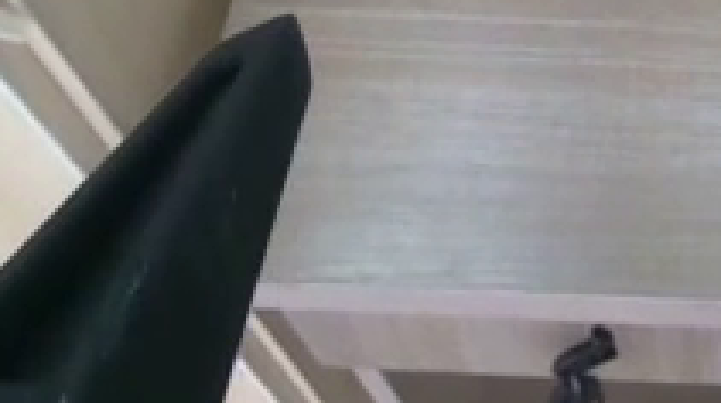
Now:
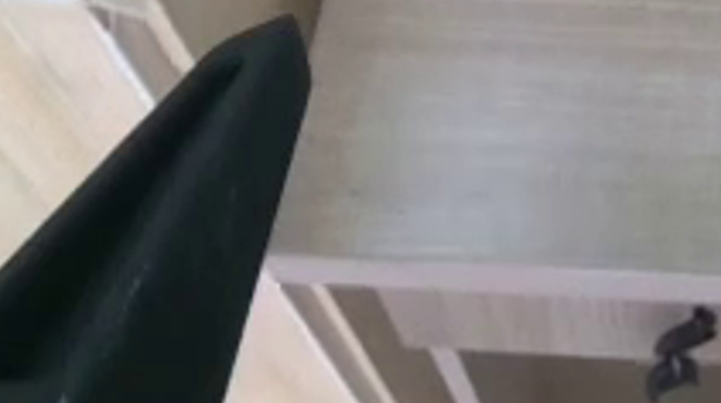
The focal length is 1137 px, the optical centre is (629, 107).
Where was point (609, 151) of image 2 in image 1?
[505, 171]
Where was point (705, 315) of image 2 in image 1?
[603, 335]
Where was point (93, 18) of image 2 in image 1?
out of view
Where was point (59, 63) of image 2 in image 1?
out of view
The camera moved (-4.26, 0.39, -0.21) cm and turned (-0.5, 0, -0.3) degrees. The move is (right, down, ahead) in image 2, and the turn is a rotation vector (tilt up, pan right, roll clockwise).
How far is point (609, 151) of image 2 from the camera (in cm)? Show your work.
Match in image 1: (505, 171)
Lens distortion: small
Without the rotation = (505, 171) rotated by (0.5, 0, 0.3) degrees = (505, 160)
Shift in x = 505 - 609 = -104 px
Pixels from centre = 505 - 629 = -124 px
Depth = (focal length * move right - pixels from centre * move ahead) / shift = (1137 * (-4.26) - (-124) * (-0.21)) / (-104) = (-4843.62 - 26.04) / (-104) = -4869.66 / (-104) = 46.8 cm
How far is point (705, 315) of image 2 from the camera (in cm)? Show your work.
Match in image 1: (603, 335)
Lens distortion: small
Without the rotation = (603, 335) rotated by (0.5, 0, 0.3) degrees = (602, 325)
Shift in x = 602 - 705 = -103 px
Pixels from centre = 602 - 629 = -27 px
Depth = (focal length * move right - pixels from centre * move ahead) / shift = (1137 * (-4.26) - (-27) * (-0.21)) / (-103) = (-4843.62 - 5.67) / (-103) = -4849.29 / (-103) = 47.1 cm
